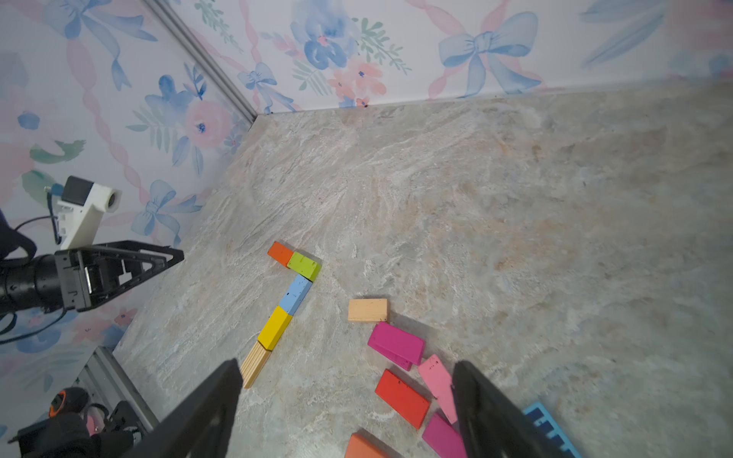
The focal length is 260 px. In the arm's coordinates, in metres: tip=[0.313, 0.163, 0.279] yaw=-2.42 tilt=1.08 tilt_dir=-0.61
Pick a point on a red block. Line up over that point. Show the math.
Red block: at (393, 390)
Where the gripper would land: (442, 395)
Error right in the picture ≈ -0.056 m
Error up in the picture ≈ 0.005 m
Picture right, in the arm's axes = (cos(yaw), sin(yaw)) = (cos(-2.42), sin(-2.42)) = (-0.751, -0.661)
Picture up, in the arm's axes = (-sin(yaw), cos(yaw)) = (0.661, -0.751)
Move = error right × picture right + error up × picture up = -0.056 × (-0.751, -0.661) + 0.005 × (0.661, -0.751) = (0.045, 0.033) m
Target = tip + move = (0.313, 0.163) + (0.045, 0.033) = (0.358, 0.196) m
Distance to move = √(0.045² + 0.033²) = 0.056 m
Lined up before the move (within 0.02 m)? 0.056 ≥ 0.02, so no
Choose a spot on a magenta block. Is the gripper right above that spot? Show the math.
Magenta block: at (444, 439)
Where the gripper would land: (442, 395)
Error right in the picture ≈ -0.004 m
Error up in the picture ≈ -0.038 m
Picture right, in the arm's axes = (cos(yaw), sin(yaw)) = (cos(-2.42), sin(-2.42)) = (-0.751, -0.661)
Picture up, in the arm's axes = (-sin(yaw), cos(yaw)) = (0.661, -0.751)
Move = error right × picture right + error up × picture up = -0.004 × (-0.751, -0.661) + (-0.038) × (0.661, -0.751) = (-0.022, 0.031) m
Target = tip + move = (0.313, 0.163) + (-0.022, 0.031) = (0.291, 0.194) m
Distance to move = √((-0.022)² + 0.031²) = 0.038 m
Lined up (within 0.02 m)? 0.038 ≥ 0.02, so no
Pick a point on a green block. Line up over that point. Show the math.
Green block: at (301, 264)
Where the gripper would land: (442, 395)
Error right in the picture ≈ -0.209 m
Error up in the picture ≈ 0.186 m
Picture right, in the arm's axes = (cos(yaw), sin(yaw)) = (cos(-2.42), sin(-2.42)) = (-0.751, -0.661)
Picture up, in the arm's axes = (-sin(yaw), cos(yaw)) = (0.661, -0.751)
Move = error right × picture right + error up × picture up = -0.209 × (-0.751, -0.661) + 0.186 × (0.661, -0.751) = (0.280, -0.002) m
Target = tip + move = (0.313, 0.163) + (0.280, -0.002) = (0.593, 0.161) m
Distance to move = √(0.280² + (-0.002)²) = 0.280 m
Lined up before the move (within 0.02 m)? 0.280 ≥ 0.02, so no
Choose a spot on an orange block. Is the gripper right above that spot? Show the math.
Orange block: at (278, 252)
Where the gripper would land: (442, 395)
Error right in the picture ≈ -0.265 m
Error up in the picture ≈ 0.221 m
Picture right, in the arm's axes = (cos(yaw), sin(yaw)) = (cos(-2.42), sin(-2.42)) = (-0.751, -0.661)
Picture up, in the arm's axes = (-sin(yaw), cos(yaw)) = (0.661, -0.751)
Move = error right × picture right + error up × picture up = -0.265 × (-0.751, -0.661) + 0.221 × (0.661, -0.751) = (0.345, 0.009) m
Target = tip + move = (0.313, 0.163) + (0.345, 0.009) = (0.658, 0.172) m
Distance to move = √(0.345² + 0.009²) = 0.345 m
Lined up (within 0.02 m)? 0.345 ≥ 0.02, so no
